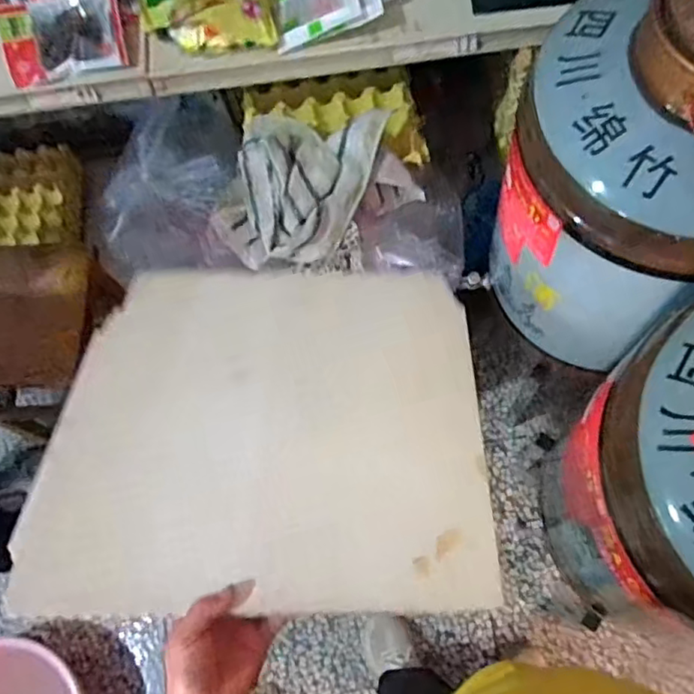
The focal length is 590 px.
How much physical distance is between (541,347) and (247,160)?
0.541m

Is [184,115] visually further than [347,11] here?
Yes

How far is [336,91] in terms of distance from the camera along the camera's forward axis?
40.37 inches

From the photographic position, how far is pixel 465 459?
1.744ft

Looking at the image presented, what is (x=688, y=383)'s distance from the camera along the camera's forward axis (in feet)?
1.721

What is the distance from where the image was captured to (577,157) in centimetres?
63.1

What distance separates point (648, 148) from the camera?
0.600 metres

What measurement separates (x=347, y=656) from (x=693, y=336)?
992mm

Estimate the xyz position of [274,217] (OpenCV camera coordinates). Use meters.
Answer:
(-0.103, -0.189, 0.922)

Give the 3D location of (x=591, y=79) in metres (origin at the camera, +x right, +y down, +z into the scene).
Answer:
(0.264, -0.283, 0.640)

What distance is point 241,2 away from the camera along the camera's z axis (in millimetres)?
918

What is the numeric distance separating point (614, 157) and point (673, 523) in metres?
0.375

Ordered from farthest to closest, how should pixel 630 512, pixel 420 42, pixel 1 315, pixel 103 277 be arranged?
pixel 1 315 > pixel 103 277 > pixel 420 42 > pixel 630 512

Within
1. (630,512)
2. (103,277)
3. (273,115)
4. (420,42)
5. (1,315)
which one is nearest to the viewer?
(630,512)

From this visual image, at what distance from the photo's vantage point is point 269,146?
93.6 centimetres

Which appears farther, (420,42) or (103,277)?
(103,277)

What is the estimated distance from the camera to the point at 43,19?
3.149ft

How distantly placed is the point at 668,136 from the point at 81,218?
1.271m

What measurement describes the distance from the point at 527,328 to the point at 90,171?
42.78 inches

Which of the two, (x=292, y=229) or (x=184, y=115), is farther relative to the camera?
(x=184, y=115)

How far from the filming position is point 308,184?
909mm

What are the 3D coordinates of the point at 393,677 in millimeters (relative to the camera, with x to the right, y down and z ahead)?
(83, 577, 977)

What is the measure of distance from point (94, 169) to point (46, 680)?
1119 mm
